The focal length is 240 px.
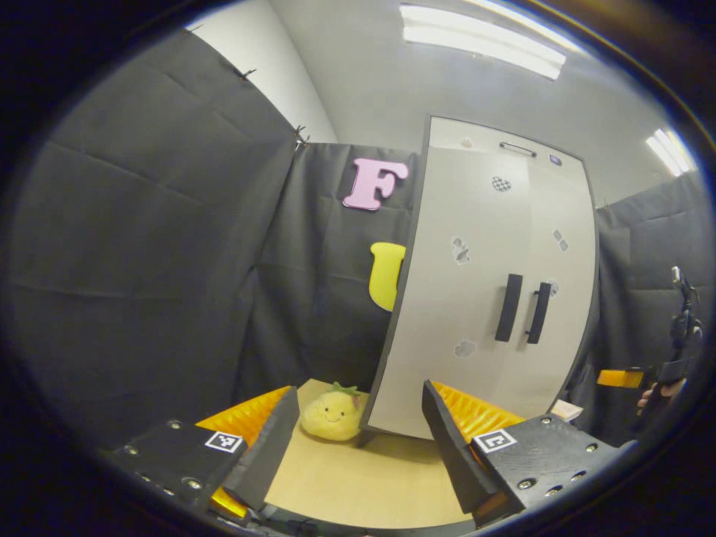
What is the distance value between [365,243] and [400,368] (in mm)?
694

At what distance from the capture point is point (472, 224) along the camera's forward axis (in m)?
0.50

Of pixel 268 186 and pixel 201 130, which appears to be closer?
pixel 201 130

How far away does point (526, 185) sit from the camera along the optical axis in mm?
482

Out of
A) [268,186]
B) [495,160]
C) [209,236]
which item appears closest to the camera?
[495,160]

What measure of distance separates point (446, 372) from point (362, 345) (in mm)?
582

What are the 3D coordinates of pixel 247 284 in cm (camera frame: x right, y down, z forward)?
(-50.0, 8.2, 100.0)

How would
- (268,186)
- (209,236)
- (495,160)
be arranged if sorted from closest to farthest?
(495,160) → (209,236) → (268,186)

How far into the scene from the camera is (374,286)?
1.03m

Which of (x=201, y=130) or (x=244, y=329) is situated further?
(x=244, y=329)

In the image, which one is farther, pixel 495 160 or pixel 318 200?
pixel 318 200

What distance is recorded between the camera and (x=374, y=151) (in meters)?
1.14

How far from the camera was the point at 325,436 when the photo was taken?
59.7cm

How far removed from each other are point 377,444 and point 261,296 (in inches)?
34.03

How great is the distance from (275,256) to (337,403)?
0.76 m

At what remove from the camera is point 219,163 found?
710mm

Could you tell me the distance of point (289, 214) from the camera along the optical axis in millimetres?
1103

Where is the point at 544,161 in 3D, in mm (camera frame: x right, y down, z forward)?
(580, -383, 495)

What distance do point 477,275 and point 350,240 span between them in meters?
0.69

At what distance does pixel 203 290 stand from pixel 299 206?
64.5 centimetres

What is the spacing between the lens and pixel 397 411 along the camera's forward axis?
48.9cm

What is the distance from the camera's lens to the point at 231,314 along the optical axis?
2.971 feet

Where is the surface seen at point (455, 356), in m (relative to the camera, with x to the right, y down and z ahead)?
(0.221, 0.228, 0.475)
